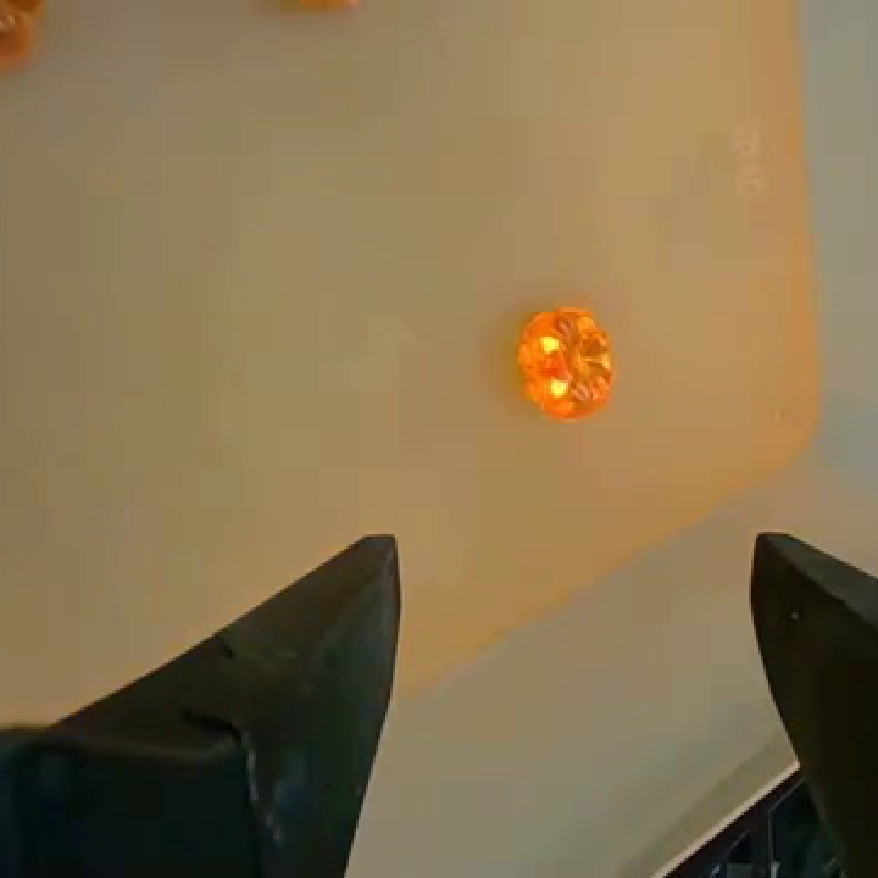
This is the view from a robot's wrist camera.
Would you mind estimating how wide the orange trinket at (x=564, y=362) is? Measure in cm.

2.1 cm

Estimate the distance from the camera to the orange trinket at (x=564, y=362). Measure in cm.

16.9 cm

